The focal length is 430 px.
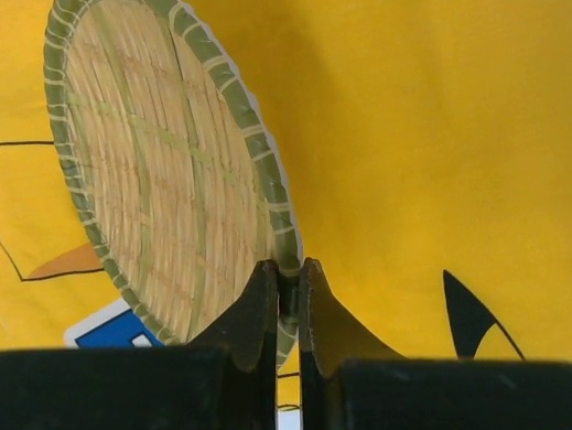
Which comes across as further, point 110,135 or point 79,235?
point 79,235

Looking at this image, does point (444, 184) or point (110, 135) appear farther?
point (110, 135)

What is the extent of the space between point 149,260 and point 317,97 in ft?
0.39

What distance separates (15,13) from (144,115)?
10.0 centimetres

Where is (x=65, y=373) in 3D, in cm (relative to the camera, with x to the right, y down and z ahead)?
(-1.7, 1.2, 3.4)

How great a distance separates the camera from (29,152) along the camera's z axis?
244 millimetres

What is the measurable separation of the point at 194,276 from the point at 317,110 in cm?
9.6

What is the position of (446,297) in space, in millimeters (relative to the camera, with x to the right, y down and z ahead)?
(78, 40, 206)

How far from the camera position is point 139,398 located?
3.2cm

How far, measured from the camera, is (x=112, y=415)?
0.03m

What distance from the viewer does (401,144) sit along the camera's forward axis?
0.19 m

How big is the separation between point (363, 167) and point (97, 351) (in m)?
0.17

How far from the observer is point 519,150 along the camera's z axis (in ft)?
0.59

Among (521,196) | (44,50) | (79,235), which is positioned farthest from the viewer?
(79,235)

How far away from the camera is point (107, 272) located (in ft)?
0.83

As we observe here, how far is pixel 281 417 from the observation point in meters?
0.25

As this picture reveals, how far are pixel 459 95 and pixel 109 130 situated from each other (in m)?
0.16

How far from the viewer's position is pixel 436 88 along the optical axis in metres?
0.18

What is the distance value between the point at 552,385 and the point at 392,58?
0.17 metres

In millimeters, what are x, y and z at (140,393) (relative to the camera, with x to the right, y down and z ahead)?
(-11, 13, 32)

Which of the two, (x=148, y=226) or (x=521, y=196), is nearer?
(x=521, y=196)

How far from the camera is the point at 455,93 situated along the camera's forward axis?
7.14 inches

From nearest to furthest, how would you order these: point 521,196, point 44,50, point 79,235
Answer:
point 521,196, point 44,50, point 79,235
